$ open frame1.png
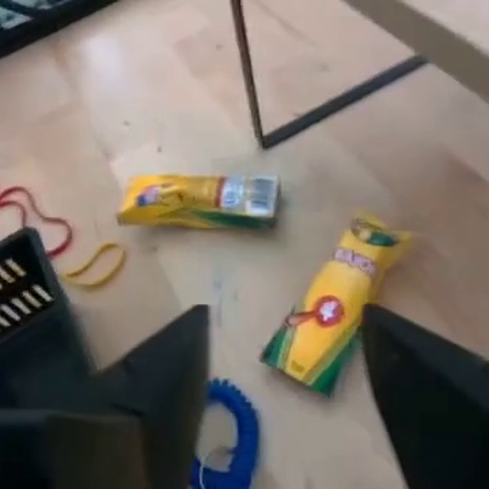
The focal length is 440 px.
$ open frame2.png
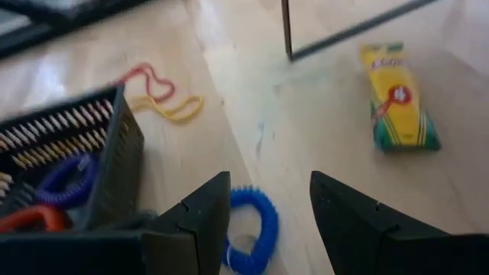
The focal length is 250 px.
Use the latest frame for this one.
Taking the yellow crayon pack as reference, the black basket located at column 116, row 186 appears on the left side in the photo.
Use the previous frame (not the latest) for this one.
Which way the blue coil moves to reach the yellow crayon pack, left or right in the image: right.
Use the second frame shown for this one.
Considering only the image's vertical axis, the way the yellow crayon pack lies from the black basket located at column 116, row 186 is up.
